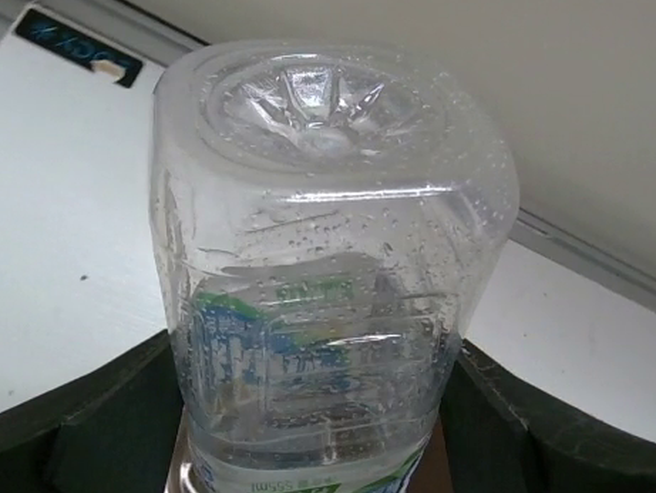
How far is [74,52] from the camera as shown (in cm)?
52.2

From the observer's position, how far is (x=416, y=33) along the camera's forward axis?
475 millimetres

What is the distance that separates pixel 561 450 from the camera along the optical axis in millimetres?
69

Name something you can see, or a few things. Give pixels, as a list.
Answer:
- bottle (313, 220)

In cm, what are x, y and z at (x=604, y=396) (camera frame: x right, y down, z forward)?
(29.3, 15.9, 57.8)

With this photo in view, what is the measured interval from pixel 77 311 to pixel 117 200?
102 mm

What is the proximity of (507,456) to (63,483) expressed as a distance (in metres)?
0.066

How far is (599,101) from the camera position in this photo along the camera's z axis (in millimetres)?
468

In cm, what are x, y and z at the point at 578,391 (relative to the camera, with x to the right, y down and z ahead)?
(26.2, 15.1, 57.1)

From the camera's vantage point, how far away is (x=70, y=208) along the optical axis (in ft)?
1.561

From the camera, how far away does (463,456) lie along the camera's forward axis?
0.113m

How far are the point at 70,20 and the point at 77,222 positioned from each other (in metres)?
0.201

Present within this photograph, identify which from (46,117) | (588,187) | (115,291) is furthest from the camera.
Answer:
(588,187)

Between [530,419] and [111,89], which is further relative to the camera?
[111,89]

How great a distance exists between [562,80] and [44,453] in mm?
481

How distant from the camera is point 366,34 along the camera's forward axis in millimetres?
496

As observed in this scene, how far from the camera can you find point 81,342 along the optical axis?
44.5 cm

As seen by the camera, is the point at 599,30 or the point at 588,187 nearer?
the point at 599,30
